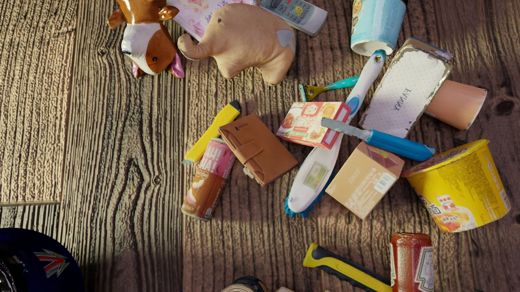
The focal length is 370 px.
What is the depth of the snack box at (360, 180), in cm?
61.4
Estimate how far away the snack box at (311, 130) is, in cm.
64.1
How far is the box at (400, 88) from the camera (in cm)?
62.3
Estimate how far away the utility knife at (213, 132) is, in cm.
72.2
